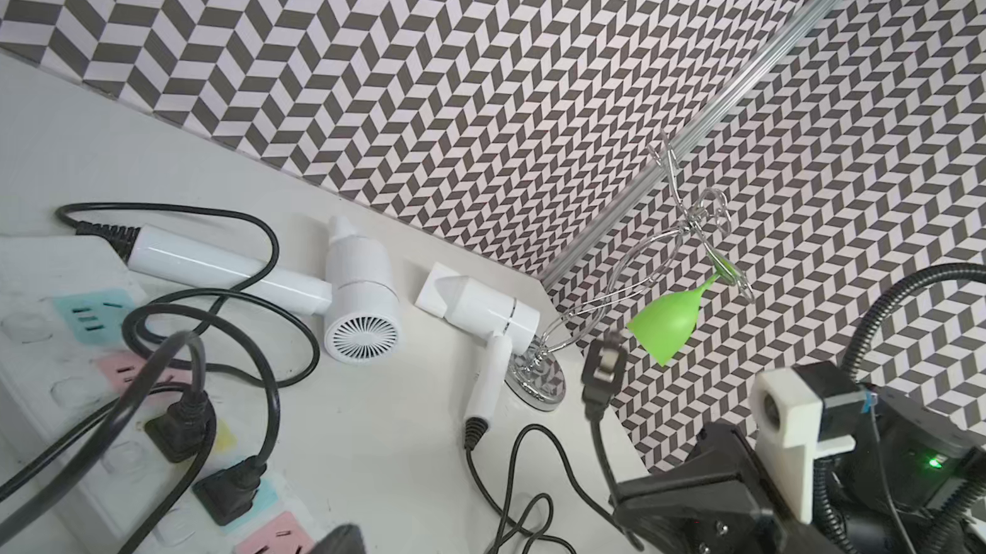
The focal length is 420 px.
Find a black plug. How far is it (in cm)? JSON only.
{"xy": [225, 491], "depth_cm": 23.6}
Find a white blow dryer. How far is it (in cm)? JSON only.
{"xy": [498, 318], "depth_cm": 57.5}
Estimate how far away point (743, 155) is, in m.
0.861
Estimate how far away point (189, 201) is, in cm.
39.1
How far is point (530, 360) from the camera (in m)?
0.659
